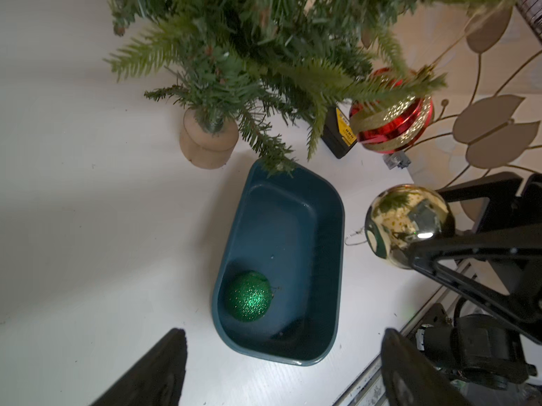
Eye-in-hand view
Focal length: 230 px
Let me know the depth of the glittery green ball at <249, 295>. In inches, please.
About 10.7 in
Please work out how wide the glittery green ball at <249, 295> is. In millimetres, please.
About 53 mm
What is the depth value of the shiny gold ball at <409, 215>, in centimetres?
About 16.3 cm
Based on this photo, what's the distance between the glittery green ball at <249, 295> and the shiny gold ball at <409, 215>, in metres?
About 0.191 m
